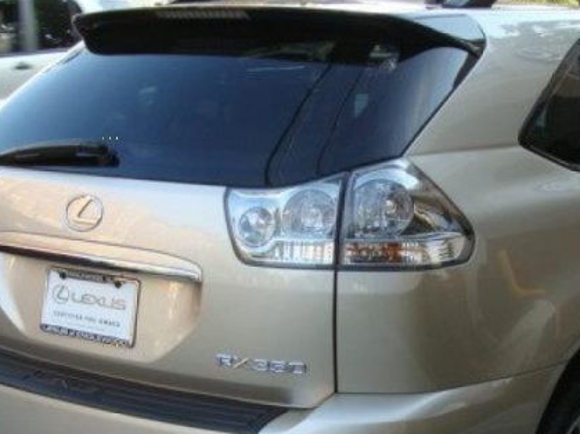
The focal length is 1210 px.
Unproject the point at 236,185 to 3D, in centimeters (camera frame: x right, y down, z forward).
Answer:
(-13, -8, 300)

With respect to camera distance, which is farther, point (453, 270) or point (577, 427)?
point (577, 427)

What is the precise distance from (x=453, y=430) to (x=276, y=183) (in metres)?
0.74

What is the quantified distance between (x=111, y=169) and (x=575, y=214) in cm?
128

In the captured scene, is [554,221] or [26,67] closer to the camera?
[554,221]

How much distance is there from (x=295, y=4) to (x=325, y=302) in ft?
3.40

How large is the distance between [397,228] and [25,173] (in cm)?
112

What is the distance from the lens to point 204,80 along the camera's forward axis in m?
3.36

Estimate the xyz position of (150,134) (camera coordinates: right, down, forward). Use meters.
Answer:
(-0.37, -0.22, 3.28)

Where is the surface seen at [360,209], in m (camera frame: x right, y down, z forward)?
(0.17, -0.02, 2.88)

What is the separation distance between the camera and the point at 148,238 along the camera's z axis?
3.04 metres

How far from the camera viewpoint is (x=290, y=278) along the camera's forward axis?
285 centimetres

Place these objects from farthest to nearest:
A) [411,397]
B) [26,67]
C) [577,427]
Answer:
1. [26,67]
2. [577,427]
3. [411,397]

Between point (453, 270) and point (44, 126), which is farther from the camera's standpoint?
point (44, 126)

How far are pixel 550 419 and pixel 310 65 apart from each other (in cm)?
116

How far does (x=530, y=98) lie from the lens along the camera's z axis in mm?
3397

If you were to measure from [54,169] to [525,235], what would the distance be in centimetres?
128

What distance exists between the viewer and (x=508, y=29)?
350 cm

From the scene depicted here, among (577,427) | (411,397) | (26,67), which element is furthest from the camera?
(26,67)

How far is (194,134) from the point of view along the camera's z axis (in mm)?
3201

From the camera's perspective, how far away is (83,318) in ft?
10.4

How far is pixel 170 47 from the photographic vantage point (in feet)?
11.7

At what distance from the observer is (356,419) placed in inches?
111
